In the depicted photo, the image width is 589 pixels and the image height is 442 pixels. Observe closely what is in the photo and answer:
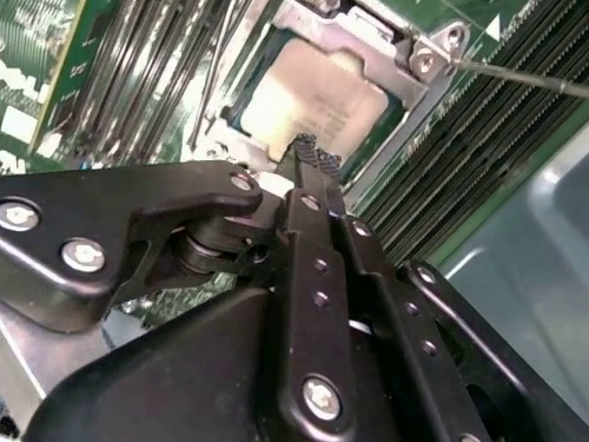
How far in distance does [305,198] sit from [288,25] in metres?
0.066

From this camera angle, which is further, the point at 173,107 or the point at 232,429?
the point at 173,107

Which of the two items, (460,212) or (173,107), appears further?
(460,212)

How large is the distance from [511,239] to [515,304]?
2.8 cm

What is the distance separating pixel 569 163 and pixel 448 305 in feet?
0.350

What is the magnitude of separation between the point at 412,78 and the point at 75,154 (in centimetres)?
12.5

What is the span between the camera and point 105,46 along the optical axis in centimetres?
15.7

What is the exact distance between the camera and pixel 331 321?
0.079m

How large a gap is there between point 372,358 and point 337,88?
104 mm

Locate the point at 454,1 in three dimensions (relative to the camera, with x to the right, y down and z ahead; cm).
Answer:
(5.3, -7.3, 15.4)

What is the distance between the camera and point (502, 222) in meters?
0.196

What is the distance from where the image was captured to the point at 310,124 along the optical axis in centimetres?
17.1

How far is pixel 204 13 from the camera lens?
0.154m

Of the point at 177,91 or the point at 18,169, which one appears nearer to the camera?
the point at 177,91

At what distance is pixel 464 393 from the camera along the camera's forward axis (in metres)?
0.080

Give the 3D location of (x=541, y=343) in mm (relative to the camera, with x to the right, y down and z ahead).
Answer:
(80, 40, 156)

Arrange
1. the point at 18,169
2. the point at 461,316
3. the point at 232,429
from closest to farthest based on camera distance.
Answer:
the point at 232,429
the point at 461,316
the point at 18,169

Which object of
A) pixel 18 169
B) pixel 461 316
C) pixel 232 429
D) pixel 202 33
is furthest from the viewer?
pixel 18 169

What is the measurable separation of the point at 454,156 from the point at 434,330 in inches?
4.12

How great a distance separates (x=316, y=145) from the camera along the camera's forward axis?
17.6 cm

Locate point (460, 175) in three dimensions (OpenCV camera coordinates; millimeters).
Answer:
(66, -19, 190)

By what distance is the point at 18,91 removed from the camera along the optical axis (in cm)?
17.0

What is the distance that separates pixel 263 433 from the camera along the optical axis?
62 mm
